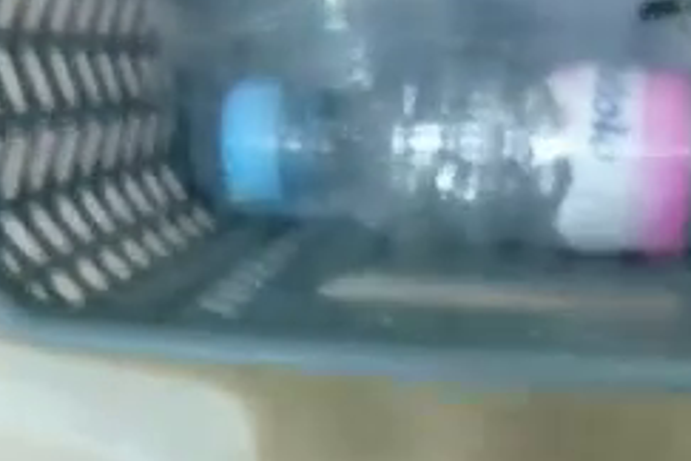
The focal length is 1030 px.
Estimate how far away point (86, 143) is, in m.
0.24
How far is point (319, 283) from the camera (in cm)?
23.8
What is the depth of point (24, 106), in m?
0.22
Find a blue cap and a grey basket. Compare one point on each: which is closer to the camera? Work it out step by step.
Blue cap: at (254, 118), depth ≈ 28.6 cm
Grey basket: at (89, 243), depth ≈ 23.8 cm
Compare the depths: 23.8 < 28.6
Closer to the camera: grey basket
